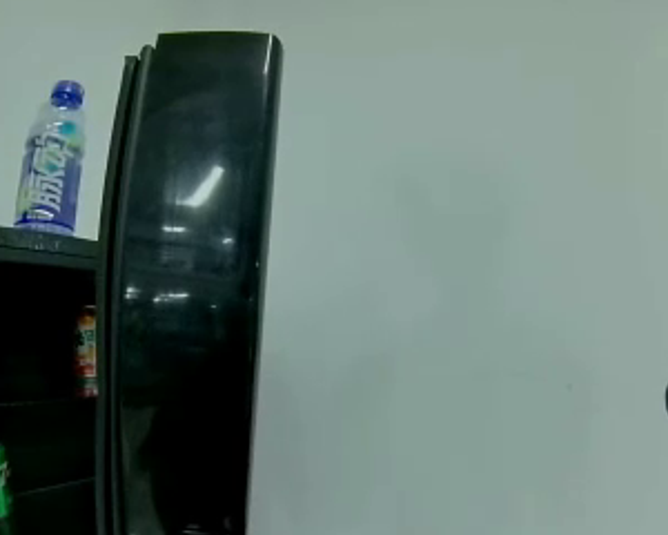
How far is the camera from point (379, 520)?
0.649m

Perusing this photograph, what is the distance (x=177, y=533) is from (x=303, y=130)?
0.959 meters

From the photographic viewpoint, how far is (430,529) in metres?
0.616

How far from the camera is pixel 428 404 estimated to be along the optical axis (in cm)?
69.6

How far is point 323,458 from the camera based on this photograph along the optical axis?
2.375ft

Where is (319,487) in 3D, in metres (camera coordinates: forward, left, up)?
(0.707, 0.017, -0.530)

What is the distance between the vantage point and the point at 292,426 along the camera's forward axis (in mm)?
764

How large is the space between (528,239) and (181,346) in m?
0.791

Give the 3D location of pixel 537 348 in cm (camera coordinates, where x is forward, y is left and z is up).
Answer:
(66.7, -42.9, -14.1)

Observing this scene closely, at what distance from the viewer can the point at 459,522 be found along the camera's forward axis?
605 mm

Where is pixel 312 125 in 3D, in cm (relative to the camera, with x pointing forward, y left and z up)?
(91.9, 4.6, 37.2)

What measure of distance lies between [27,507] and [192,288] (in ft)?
1.889

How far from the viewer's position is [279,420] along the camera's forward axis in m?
0.776

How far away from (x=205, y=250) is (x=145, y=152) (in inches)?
1.44

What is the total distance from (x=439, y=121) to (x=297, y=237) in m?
0.439

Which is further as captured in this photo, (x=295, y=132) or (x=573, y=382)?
(x=295, y=132)

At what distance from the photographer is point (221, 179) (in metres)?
0.100

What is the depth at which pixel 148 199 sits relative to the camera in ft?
0.305

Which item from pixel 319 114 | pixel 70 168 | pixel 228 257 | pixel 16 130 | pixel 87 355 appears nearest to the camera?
pixel 228 257

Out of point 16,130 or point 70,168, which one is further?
point 16,130

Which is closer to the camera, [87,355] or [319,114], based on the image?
[87,355]

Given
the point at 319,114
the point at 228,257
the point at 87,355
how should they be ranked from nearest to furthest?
the point at 228,257, the point at 87,355, the point at 319,114

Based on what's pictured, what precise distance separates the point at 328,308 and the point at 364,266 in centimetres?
12.8
